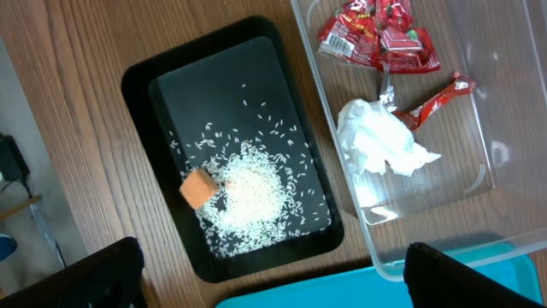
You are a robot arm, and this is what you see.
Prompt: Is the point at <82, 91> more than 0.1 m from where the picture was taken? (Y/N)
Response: Y.

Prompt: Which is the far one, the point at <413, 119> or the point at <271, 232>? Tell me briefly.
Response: Looks like the point at <271, 232>.

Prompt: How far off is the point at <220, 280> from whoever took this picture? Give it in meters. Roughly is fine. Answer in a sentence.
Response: Its depth is about 0.34 m.

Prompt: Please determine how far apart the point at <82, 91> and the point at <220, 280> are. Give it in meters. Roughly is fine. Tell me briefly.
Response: 0.30 m

